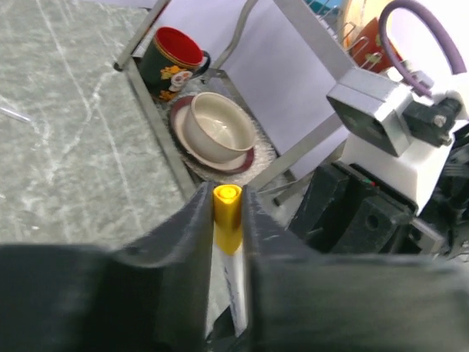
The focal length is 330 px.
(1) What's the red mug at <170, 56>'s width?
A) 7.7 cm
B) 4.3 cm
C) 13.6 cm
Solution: C) 13.6 cm
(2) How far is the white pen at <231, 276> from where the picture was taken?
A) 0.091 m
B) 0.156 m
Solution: B) 0.156 m
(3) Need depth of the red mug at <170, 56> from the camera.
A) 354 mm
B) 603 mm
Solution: B) 603 mm
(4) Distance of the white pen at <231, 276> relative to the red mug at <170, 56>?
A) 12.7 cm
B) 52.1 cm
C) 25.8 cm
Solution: B) 52.1 cm
